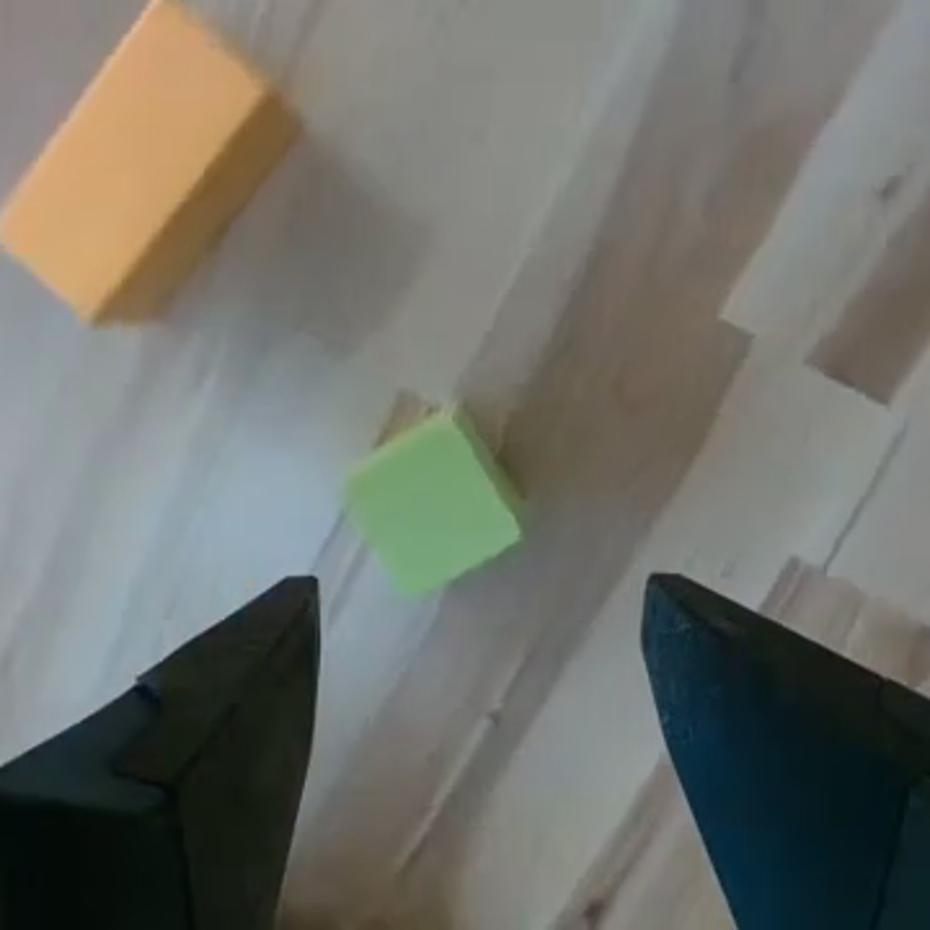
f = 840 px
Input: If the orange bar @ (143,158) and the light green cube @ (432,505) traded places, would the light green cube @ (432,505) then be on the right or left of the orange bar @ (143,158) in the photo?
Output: Left.
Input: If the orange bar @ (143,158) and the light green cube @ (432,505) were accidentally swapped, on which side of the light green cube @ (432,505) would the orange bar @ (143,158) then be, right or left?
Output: Right.
